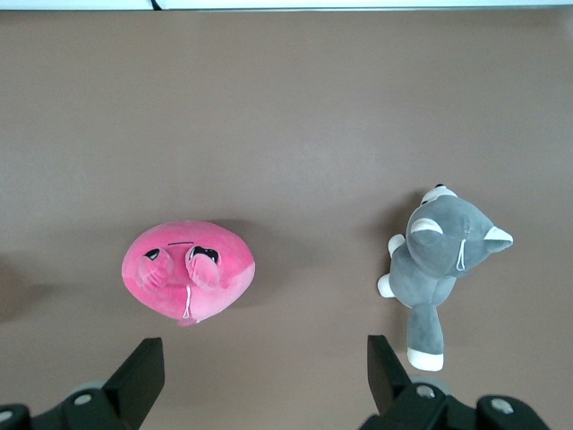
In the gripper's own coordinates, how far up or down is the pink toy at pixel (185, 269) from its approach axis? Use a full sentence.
The gripper's vertical error to the pink toy at pixel (185, 269), expressed in its own frame, is 4.0 cm down.
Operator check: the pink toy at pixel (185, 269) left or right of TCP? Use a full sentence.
Relative to the gripper, the pink toy at pixel (185, 269) is on the left.
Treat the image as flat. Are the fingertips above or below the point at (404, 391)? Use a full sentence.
In the image, the fingertips are above the point at (404, 391).
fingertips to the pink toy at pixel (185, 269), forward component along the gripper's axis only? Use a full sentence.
In the gripper's forward direction, the gap from the tips to the pink toy at pixel (185, 269) measures 27.8 cm.
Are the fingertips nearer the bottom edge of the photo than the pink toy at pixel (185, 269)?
Yes.
